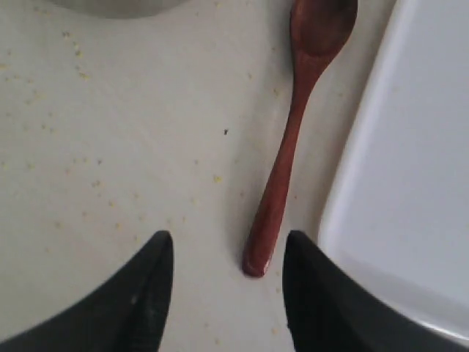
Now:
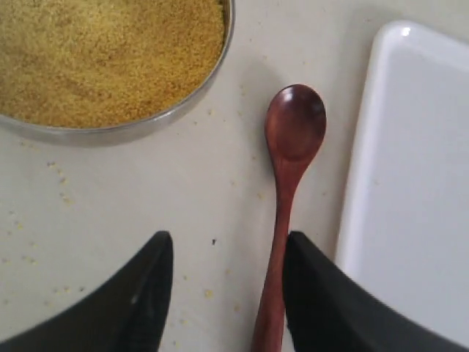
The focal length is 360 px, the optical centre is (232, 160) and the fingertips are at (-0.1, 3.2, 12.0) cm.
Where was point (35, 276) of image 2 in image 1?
[55, 146]
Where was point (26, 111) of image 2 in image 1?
out of view
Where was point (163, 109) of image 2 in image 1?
out of view
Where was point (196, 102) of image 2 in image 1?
out of view
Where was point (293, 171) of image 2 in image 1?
[313, 68]
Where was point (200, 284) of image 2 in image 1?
[210, 169]
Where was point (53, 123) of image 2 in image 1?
out of view
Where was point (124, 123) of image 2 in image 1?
out of view
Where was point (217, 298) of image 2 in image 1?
[225, 184]
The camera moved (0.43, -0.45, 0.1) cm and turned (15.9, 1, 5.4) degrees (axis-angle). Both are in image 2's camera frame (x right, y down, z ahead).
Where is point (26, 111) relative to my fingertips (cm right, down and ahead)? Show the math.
In image 1: out of view, so can't triangulate
Depth ≈ 16.0 cm
Right of the camera = (x − centre x) × depth / focal length = (26 − 232) × 16.0 / 360 = -9.2 cm
Down from the camera = (y − centre y) × depth / focal length = (111 − 160) × 16.0 / 360 = -2.2 cm
From the fingertips = (right, down, depth) − fingertips = (-9.2, -2.2, 16.0) − (-0.1, 3.2, 12.0) = (-9.1, -5.4, 4.0) cm
Between the fingers? no
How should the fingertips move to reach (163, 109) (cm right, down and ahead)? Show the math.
In image 1: out of view, so can't triangulate
Depth ≈ 17.1 cm
Right of the camera = (x − centre x) × depth / focal length = (163 − 232) × 17.1 / 360 = -3.3 cm
Down from the camera = (y − centre y) × depth / focal length = (109 − 160) × 17.1 / 360 = -2.4 cm
From the fingertips = (right, down, depth) − fingertips = (-3.3, -2.4, 17.1) − (-0.1, 3.2, 12.0) = (-3.2, -5.6, 5.1) cm
Between the fingers? no
